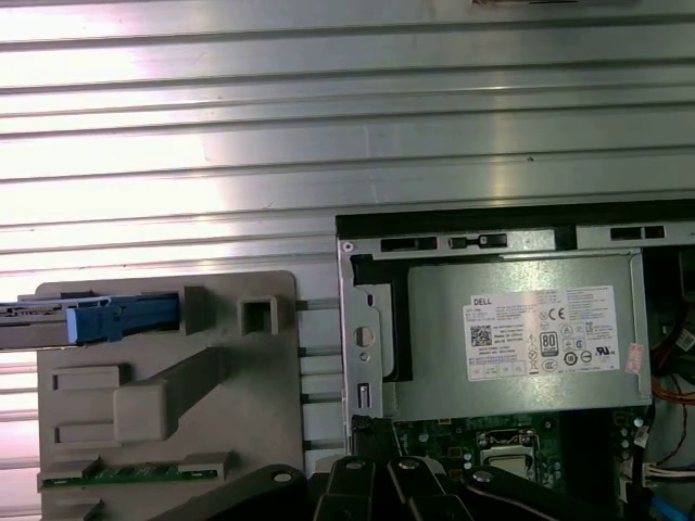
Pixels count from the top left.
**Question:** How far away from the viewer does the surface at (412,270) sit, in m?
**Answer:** 0.211 meters.

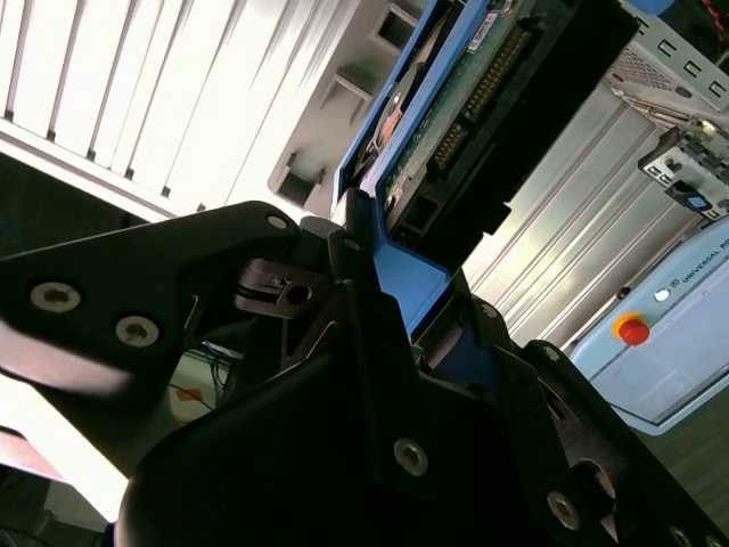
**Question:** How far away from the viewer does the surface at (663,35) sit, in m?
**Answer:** 0.252 meters.

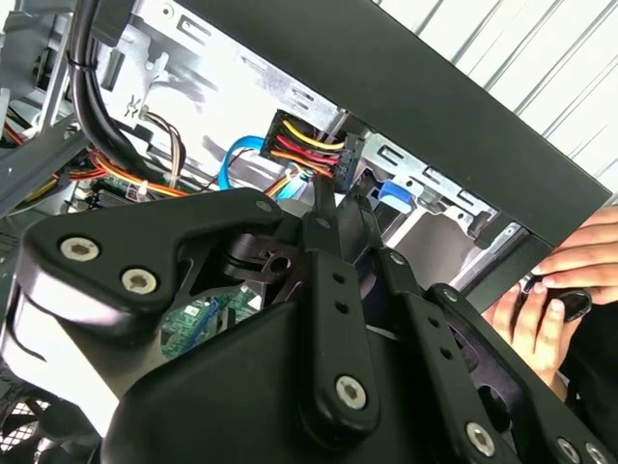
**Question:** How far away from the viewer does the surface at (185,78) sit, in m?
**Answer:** 0.298 meters.

